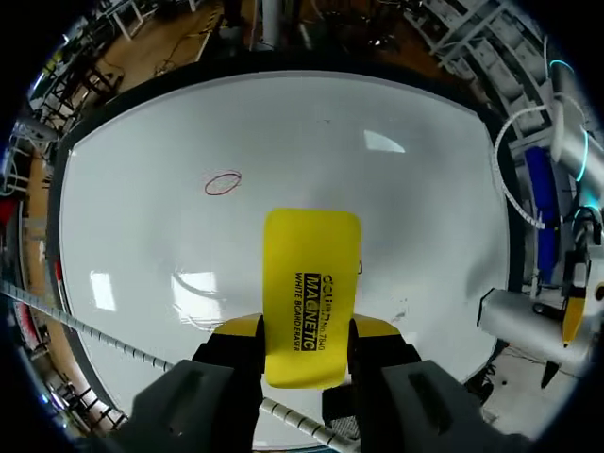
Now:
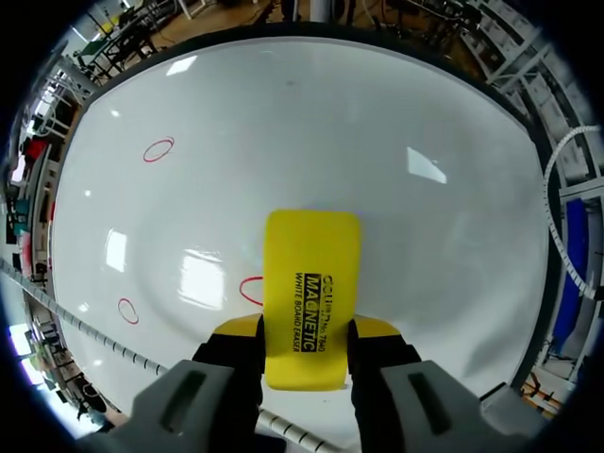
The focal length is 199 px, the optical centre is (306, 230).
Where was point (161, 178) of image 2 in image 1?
[240, 207]
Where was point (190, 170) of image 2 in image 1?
[270, 197]
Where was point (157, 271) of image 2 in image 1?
[259, 282]
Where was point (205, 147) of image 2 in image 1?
[277, 178]
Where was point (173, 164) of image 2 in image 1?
[249, 194]
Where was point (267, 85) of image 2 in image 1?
[307, 122]
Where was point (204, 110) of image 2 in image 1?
[260, 145]
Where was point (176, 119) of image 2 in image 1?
[231, 153]
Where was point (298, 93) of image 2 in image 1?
[333, 130]
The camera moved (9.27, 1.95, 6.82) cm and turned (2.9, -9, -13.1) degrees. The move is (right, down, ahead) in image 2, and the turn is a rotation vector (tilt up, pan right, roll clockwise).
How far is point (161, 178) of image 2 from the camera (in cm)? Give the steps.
Match in image 1: (240, 207)
Lens distortion: too large to triangulate
Estimated depth ≈ 13.1 cm
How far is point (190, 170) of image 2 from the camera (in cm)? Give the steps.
Match in image 1: (270, 197)
Lens distortion: too large to triangulate
Estimated depth ≈ 13.1 cm
